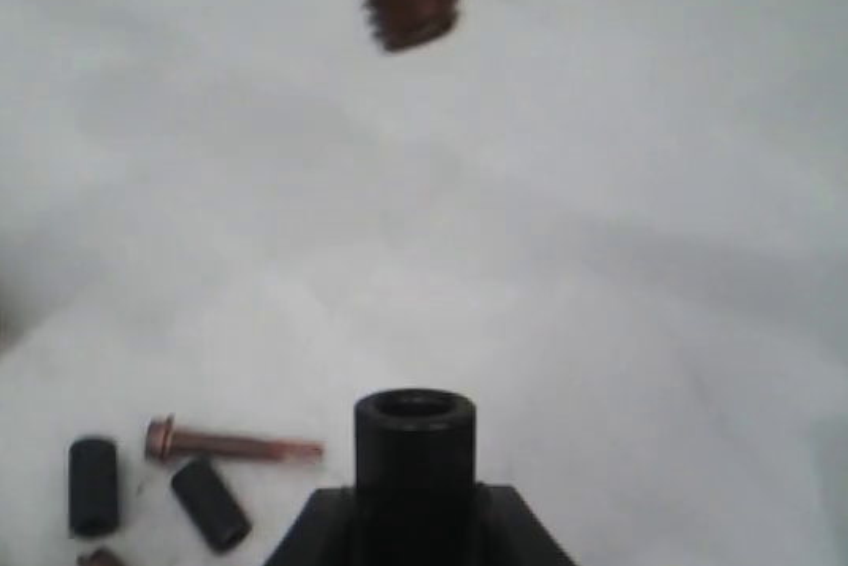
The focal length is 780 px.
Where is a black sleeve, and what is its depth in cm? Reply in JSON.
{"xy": [414, 441], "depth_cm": 10.3}
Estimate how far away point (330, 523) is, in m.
0.101
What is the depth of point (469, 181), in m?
0.594
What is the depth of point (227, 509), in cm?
34.6
